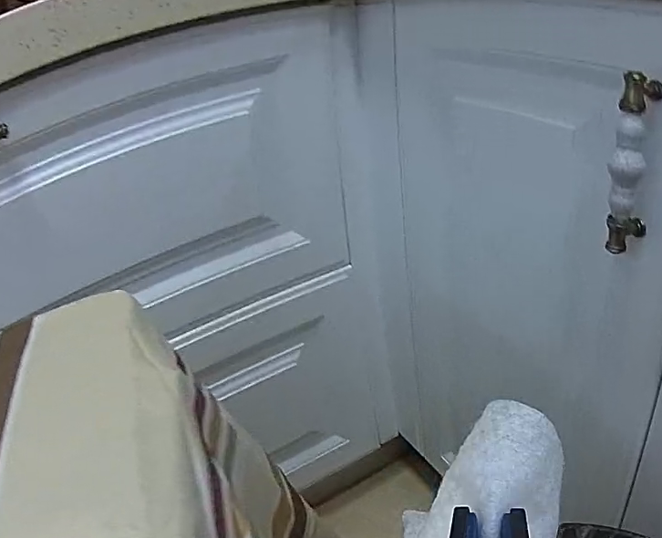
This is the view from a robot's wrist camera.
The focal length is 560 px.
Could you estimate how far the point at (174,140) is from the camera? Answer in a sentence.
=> It's roughly 542 millimeters from the lens.
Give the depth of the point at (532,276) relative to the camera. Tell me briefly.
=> Somewhere near 451 millimeters.
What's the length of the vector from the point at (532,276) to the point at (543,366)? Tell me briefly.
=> About 88 millimeters, straight-line.
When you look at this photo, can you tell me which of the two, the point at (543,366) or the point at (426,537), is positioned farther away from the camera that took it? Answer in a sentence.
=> The point at (543,366) is deeper.
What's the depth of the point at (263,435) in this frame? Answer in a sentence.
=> It's roughly 732 millimeters from the lens.
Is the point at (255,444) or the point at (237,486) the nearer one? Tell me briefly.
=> The point at (237,486), by the look of it.
